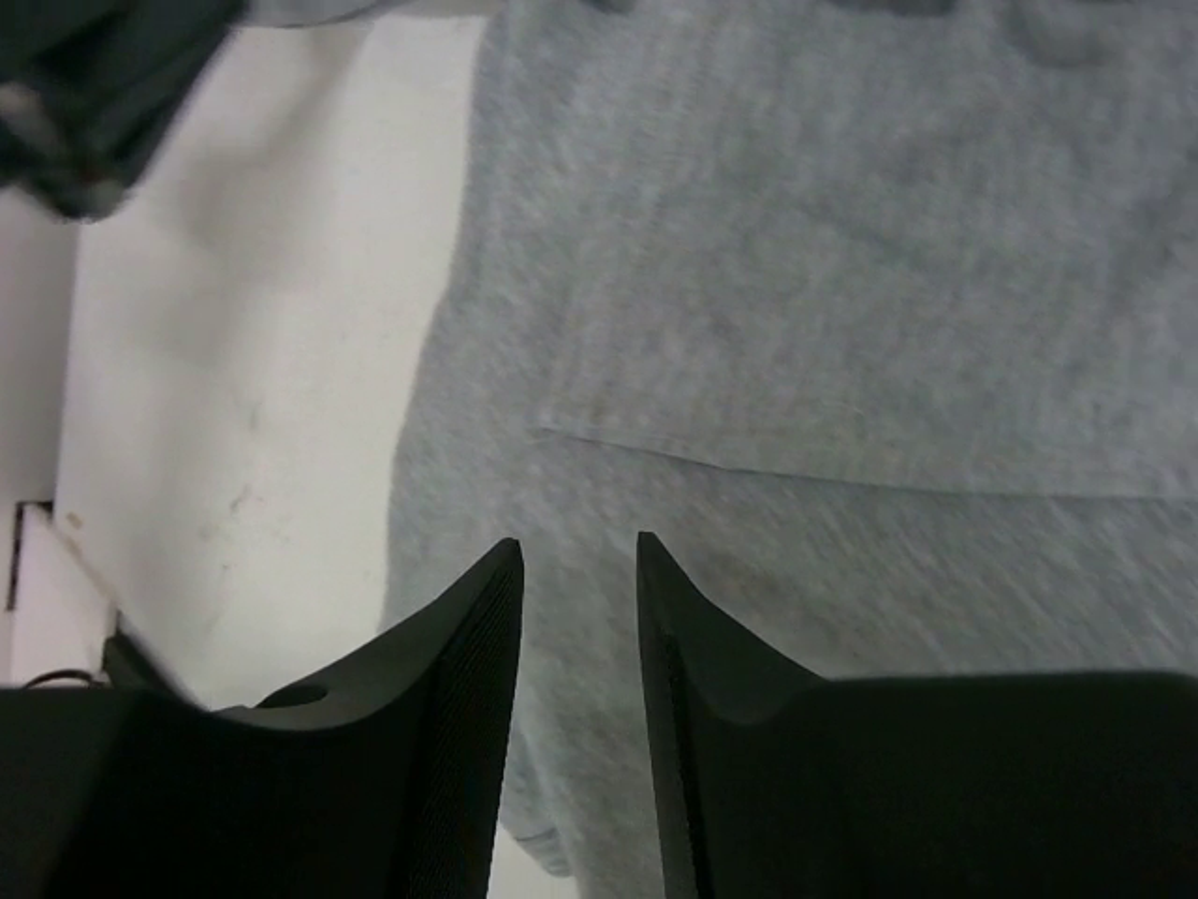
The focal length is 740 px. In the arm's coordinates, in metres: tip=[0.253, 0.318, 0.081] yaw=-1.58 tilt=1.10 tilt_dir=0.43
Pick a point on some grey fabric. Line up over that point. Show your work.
Grey fabric: pixel (817, 300)
Where the gripper would land: (723, 540)
Gap right in the picture ≈ 0.028 m
Gap up in the picture ≈ 0.058 m
Picture right, in the arm's axes = (cos(yaw), sin(yaw)) = (cos(-1.58), sin(-1.58)) = (-0.009, -1.000)
Picture up, in the arm's axes = (-sin(yaw), cos(yaw)) = (1.000, -0.009)
Move = gap right × picture right + gap up × picture up = 0.028 × (-0.009, -1.000) + 0.058 × (1.000, -0.009) = (0.058, -0.029) m
Target = tip + move = (0.253, 0.318) + (0.058, -0.029) = (0.311, 0.289) m
Distance to move = √(0.058² + (-0.029)²) = 0.065 m
Lined up already (within 0.02 m)? 0.065 ≥ 0.02, so no
